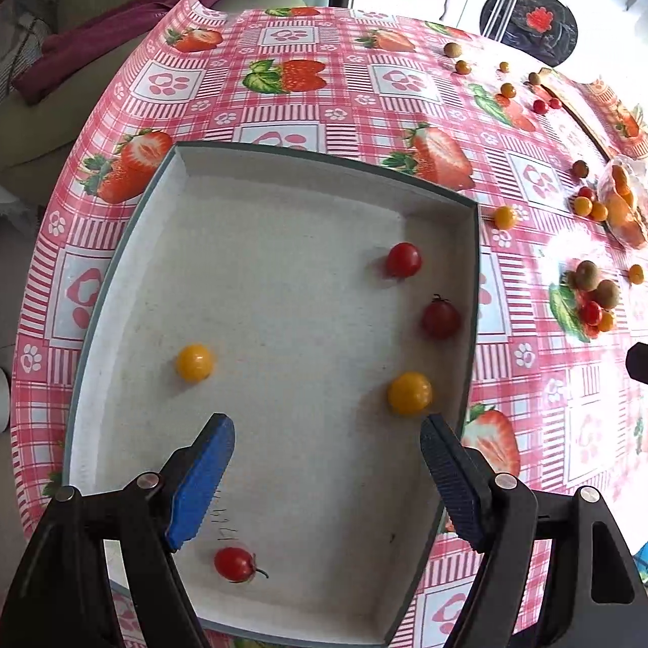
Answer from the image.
In top-left-origin pixel coordinates, is the y of the dark red tomato at (404,260) minus the y of the yellow tomato at (409,392) positive or negative?
Answer:
negative
Reading the photo as a north-up map, which of the dark red tomato at (404,260) or the yellow tomato at (409,392) would you reach first when walking in from its northern edge?
Answer:
the dark red tomato
